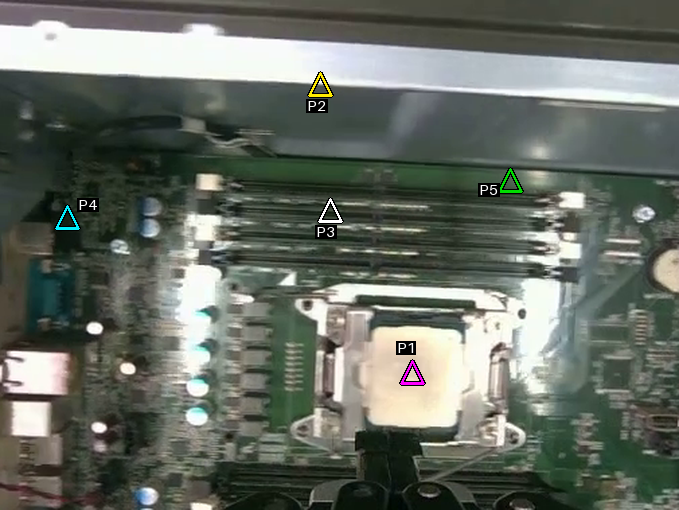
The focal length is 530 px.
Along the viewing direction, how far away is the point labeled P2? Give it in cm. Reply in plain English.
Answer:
Along the camera's viewing axis, the point labeled P2 is 8.4 cm out.
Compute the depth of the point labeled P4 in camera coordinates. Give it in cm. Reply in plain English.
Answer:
The photo places the point labeled P4 at a depth of 23.5 cm.
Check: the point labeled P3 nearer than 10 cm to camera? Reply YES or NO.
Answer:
NO.
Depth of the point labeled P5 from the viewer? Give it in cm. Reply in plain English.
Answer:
The camera is separated from the point labeled P5 by 23.2 cm.
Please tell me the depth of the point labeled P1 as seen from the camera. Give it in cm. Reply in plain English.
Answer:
The photo places the point labeled P1 at a depth of 23.0 cm.
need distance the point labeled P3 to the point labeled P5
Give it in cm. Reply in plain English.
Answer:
The point labeled P5 lies at a distance from the point labeled P3 of about 8.1 cm.
